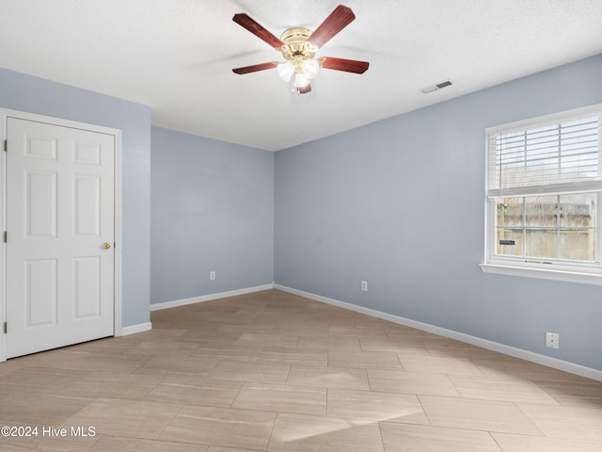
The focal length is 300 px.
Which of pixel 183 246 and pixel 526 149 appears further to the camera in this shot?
pixel 183 246

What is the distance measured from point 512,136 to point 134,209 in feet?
13.0

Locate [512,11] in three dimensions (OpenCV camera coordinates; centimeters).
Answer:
(133, -135, 191)

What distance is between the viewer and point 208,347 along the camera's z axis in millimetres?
3041

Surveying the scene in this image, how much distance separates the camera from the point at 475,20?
1.99 meters

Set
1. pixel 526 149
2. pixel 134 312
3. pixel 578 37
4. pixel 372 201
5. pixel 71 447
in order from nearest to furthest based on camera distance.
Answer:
pixel 71 447 → pixel 578 37 → pixel 526 149 → pixel 134 312 → pixel 372 201

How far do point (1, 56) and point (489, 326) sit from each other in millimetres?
4924

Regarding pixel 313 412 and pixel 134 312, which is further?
pixel 134 312

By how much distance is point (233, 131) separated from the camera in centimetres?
449

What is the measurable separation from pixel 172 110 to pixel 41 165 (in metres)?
1.45

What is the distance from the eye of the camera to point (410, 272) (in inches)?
144

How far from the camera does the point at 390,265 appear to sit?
3883 mm

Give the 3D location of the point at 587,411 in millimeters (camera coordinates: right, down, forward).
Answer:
(1889, 1219, 2000)

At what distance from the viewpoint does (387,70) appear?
8.71ft

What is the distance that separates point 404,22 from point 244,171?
3.72 metres

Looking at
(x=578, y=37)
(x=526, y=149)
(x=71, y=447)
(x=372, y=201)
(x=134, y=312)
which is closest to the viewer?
(x=71, y=447)

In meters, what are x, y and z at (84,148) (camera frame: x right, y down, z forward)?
(-2.20, -0.79, 3.07)

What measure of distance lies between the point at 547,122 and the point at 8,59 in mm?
4587

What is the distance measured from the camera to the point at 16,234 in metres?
2.74

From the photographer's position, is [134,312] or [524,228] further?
[134,312]

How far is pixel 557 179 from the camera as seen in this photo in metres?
2.61

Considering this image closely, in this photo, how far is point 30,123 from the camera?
280 centimetres

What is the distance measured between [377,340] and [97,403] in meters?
2.49
